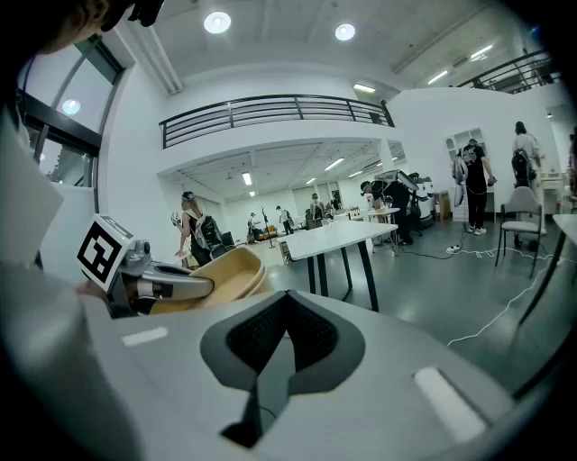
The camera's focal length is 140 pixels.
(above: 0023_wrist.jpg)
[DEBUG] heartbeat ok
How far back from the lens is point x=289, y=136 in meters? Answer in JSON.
{"result_m": 2.40}
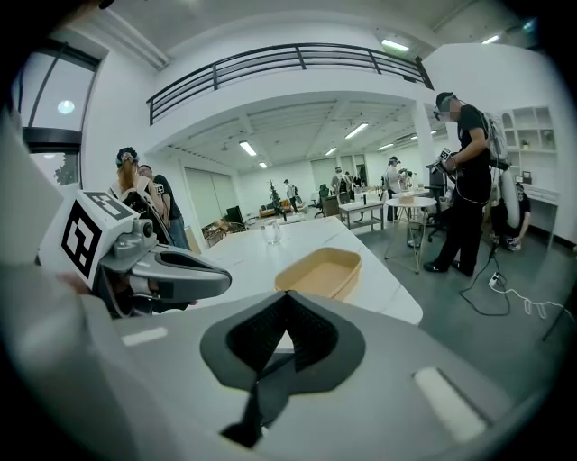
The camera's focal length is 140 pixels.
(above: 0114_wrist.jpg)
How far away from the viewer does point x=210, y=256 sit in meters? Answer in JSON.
{"result_m": 0.56}
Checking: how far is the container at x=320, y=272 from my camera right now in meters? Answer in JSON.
{"result_m": 0.31}
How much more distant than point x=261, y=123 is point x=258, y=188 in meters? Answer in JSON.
{"result_m": 2.34}
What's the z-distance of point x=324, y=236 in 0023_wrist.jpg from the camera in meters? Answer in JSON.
{"result_m": 0.98}
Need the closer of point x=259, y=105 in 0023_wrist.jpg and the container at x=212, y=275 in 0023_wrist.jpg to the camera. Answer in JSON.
{"result": "container at x=212, y=275 in 0023_wrist.jpg"}
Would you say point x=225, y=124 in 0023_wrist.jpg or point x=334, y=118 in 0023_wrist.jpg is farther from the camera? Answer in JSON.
{"result": "point x=334, y=118 in 0023_wrist.jpg"}
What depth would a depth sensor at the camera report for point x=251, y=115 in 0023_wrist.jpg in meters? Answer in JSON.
{"result_m": 2.36}
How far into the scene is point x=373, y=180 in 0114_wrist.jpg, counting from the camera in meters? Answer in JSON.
{"result_m": 4.62}
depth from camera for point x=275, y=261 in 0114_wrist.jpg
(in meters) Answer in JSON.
{"result_m": 0.43}
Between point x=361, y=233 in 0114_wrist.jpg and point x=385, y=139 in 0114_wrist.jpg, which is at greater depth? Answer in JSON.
{"result": "point x=385, y=139 in 0114_wrist.jpg"}
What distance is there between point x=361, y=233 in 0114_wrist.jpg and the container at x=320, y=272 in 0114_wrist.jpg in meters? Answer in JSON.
{"result_m": 2.25}
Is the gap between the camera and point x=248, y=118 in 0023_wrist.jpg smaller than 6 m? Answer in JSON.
{"result": true}
